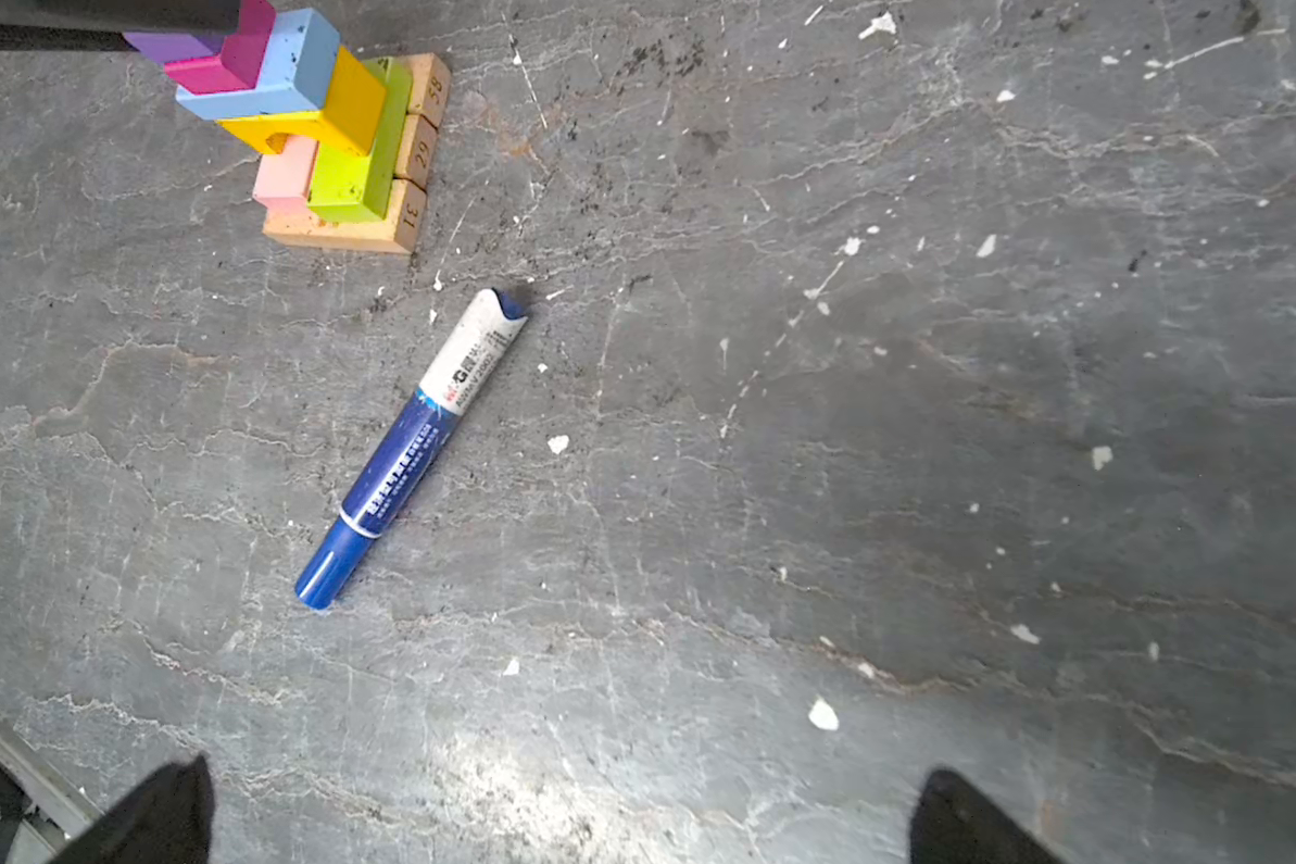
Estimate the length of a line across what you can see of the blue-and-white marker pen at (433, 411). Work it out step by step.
Physical size ≈ 12.9 cm
Endpoints: (307, 606), (508, 296)
Apparent size = sqrt((508 - 307)^2 + (606 - 296)^2) = 369 px
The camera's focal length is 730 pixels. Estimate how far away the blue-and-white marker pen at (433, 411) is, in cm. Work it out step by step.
Depth = focal length * physical size / apparent size = 730 * 12.9 / 369 = 25.5 cm
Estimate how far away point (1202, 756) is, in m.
0.17
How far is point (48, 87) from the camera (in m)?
0.46
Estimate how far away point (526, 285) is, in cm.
27.5
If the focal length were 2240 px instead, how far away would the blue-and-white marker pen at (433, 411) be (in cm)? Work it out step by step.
Depth = focal length * physical size / apparent size = 2240 * 12.9 / 369 = 78.3 cm
